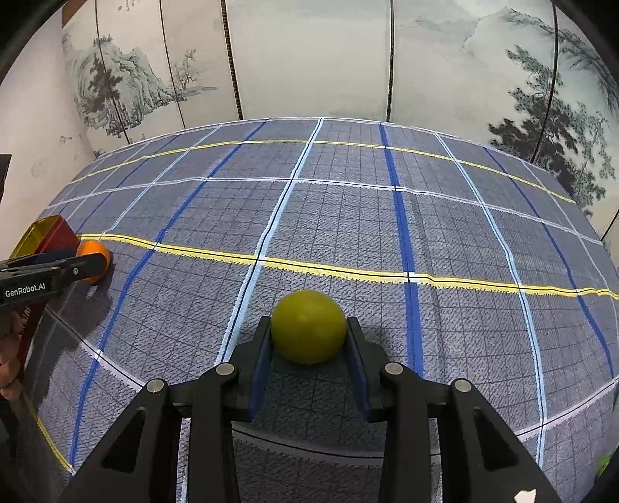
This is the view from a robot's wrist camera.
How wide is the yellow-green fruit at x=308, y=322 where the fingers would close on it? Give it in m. about 0.033 m
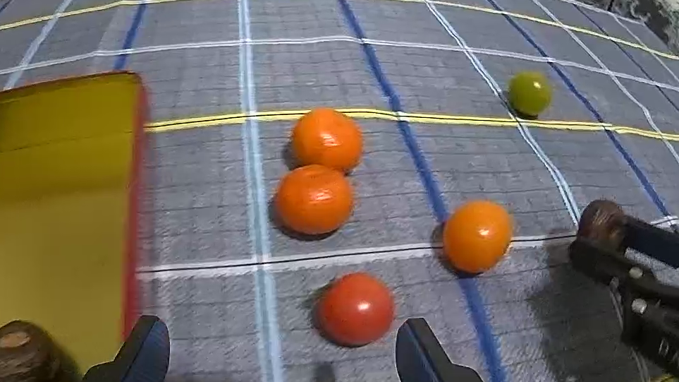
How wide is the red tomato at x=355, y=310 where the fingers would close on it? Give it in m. about 0.032 m
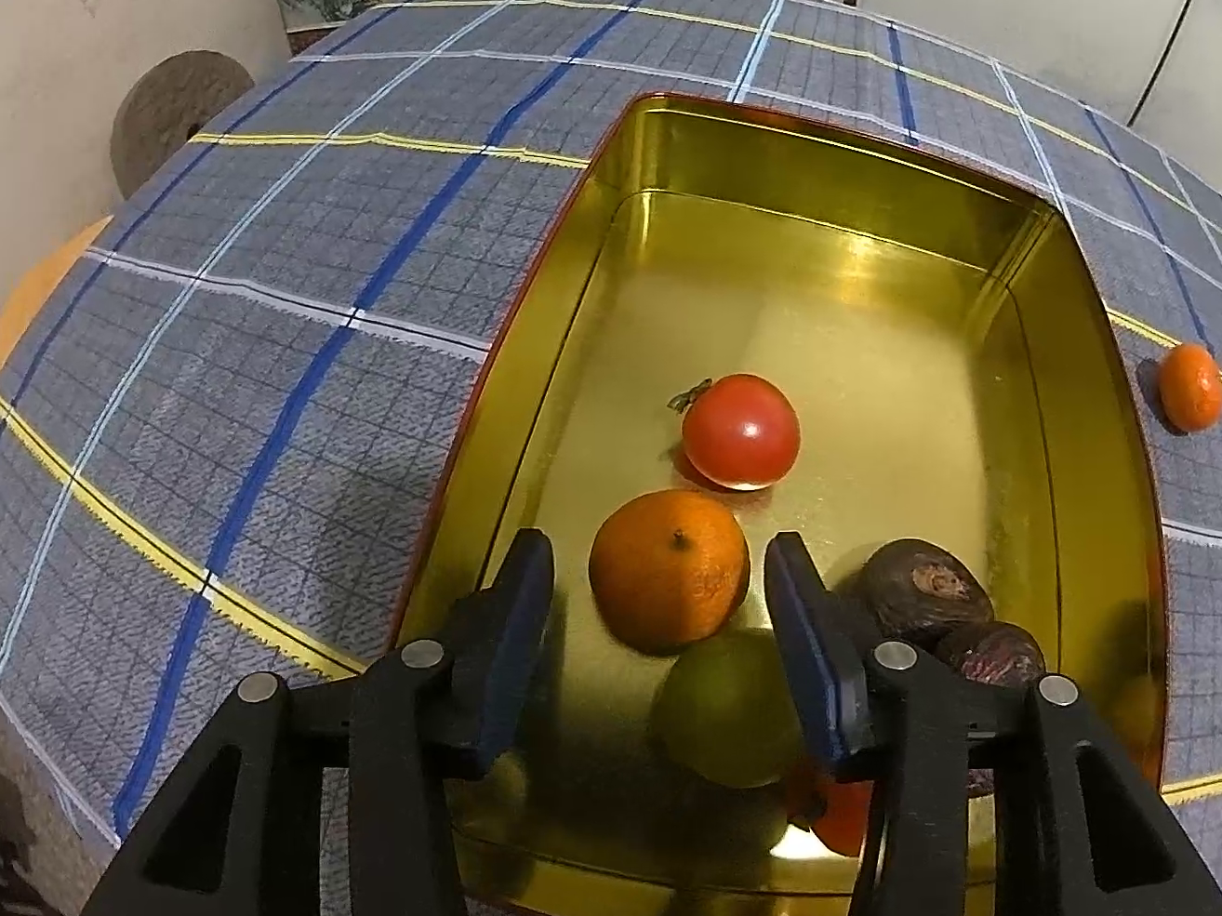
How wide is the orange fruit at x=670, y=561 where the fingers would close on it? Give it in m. about 0.036 m
